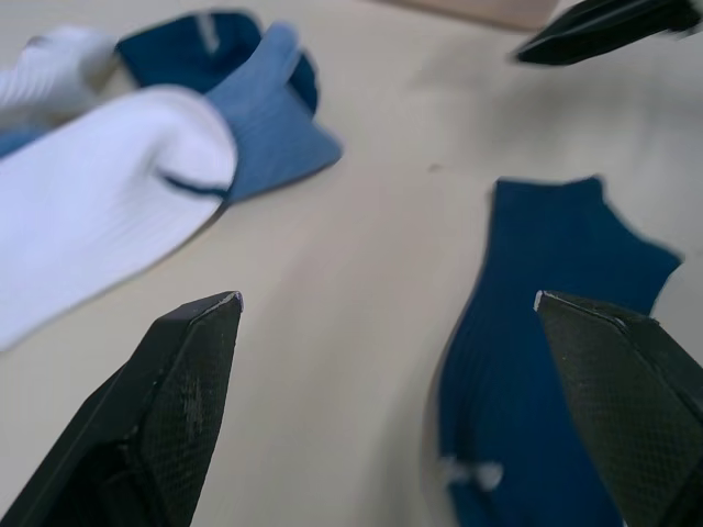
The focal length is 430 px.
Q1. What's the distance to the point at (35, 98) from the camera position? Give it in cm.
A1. approximately 21cm

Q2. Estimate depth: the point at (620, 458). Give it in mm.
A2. approximately 72mm

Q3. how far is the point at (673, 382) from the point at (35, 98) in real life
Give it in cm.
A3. approximately 27cm

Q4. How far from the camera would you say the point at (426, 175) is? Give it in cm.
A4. approximately 25cm

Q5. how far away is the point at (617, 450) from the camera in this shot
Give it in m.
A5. approximately 0.07m

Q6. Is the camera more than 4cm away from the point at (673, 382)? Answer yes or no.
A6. yes

